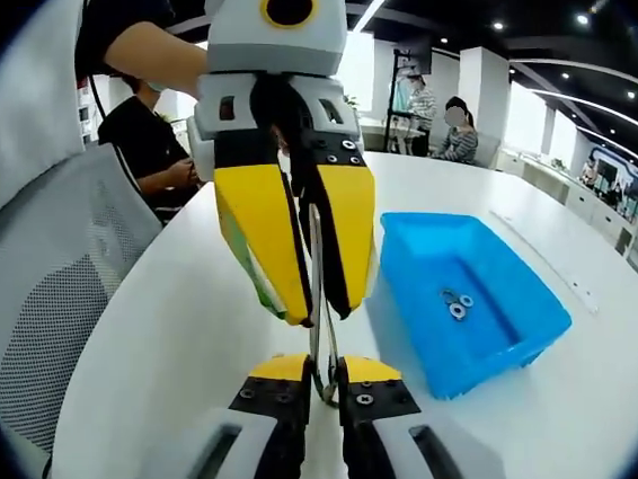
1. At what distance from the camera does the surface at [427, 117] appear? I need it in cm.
Somewhere near 172.0 cm.
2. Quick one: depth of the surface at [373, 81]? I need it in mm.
3613 mm from the camera.
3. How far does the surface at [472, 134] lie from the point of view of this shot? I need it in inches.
The camera is 64.3 in from the surface at [472, 134].
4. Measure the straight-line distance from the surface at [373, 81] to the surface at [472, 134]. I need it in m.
2.826 m or so.
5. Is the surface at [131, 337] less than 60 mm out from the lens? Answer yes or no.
no
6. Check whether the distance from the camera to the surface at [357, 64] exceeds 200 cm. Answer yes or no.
yes
